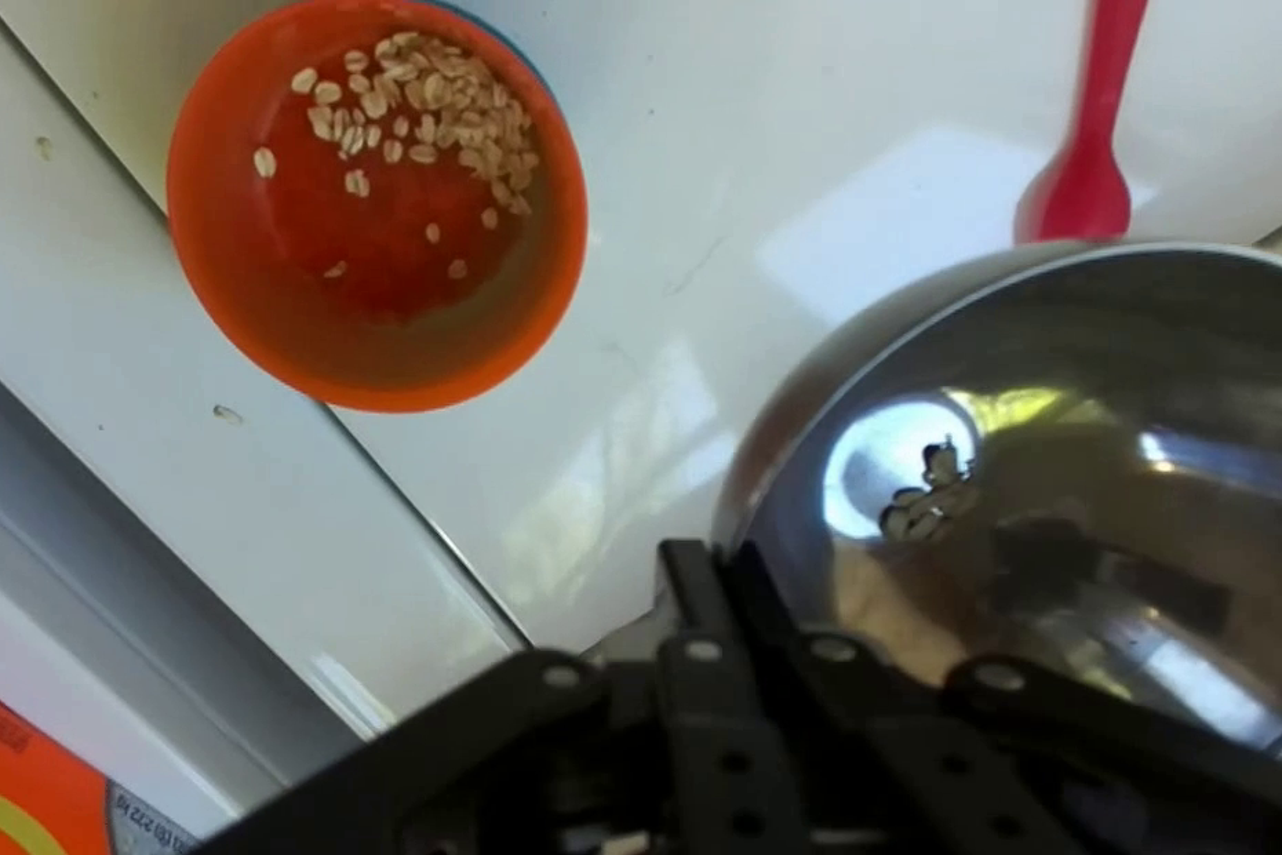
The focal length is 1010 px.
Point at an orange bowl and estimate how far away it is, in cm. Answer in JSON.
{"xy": [383, 283], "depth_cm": 34.1}
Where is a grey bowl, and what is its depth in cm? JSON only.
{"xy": [1104, 567], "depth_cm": 19.4}
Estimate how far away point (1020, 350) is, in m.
0.184
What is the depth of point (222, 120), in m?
0.293
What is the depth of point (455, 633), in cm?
43.0
